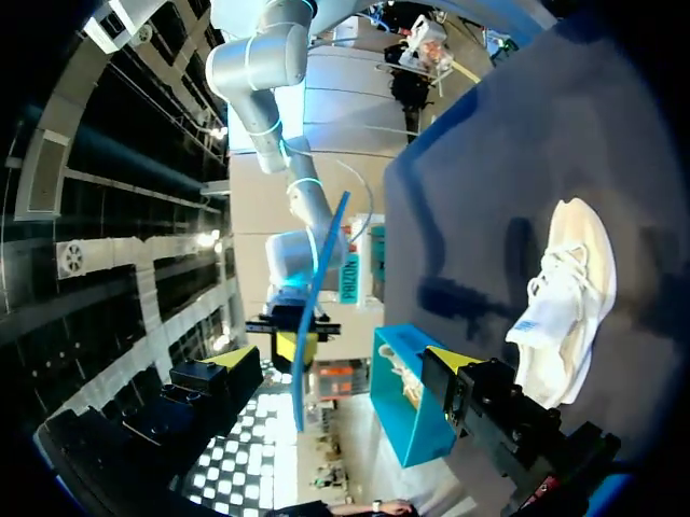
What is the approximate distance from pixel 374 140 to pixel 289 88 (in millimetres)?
1011

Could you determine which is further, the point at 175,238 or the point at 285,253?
the point at 175,238

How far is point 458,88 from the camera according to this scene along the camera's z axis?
1.261 meters

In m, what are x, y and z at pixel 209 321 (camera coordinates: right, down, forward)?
(-3.825, 1.654, 5.602)

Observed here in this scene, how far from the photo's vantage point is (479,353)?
401 mm

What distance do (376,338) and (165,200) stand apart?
537.1cm

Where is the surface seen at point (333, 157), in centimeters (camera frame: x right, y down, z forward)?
(-8.9, -101.6, 201.6)

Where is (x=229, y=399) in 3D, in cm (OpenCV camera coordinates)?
(-4.3, 5.1, 6.7)

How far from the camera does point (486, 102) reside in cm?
31.9

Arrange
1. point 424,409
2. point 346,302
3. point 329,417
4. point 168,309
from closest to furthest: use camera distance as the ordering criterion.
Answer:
point 424,409 → point 346,302 → point 168,309 → point 329,417

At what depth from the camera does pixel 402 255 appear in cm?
84.7

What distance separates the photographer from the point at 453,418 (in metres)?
0.064

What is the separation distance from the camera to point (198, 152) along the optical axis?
15.149ft

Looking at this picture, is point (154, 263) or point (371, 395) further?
point (154, 263)

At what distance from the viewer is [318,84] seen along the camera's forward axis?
6.212 feet

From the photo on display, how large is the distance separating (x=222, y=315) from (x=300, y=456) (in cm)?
462.9

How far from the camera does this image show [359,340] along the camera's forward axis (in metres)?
2.674

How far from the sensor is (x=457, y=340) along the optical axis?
488 millimetres

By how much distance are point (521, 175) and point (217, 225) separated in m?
7.146

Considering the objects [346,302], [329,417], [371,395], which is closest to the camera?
[371,395]

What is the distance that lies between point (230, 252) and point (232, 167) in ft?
16.378

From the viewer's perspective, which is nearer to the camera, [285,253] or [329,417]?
[285,253]

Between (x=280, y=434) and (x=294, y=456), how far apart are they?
735mm
